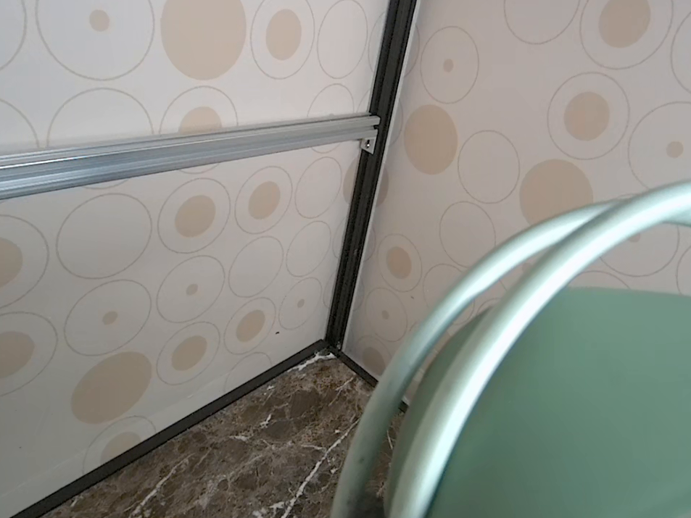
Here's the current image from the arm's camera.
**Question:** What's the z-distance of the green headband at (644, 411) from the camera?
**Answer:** 6.8 cm.

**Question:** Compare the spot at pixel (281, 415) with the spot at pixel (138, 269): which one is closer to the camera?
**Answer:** The spot at pixel (138, 269).

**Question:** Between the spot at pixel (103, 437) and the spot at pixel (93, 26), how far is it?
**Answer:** 51.6 cm.

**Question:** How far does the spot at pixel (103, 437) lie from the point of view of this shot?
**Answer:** 73.0 cm.

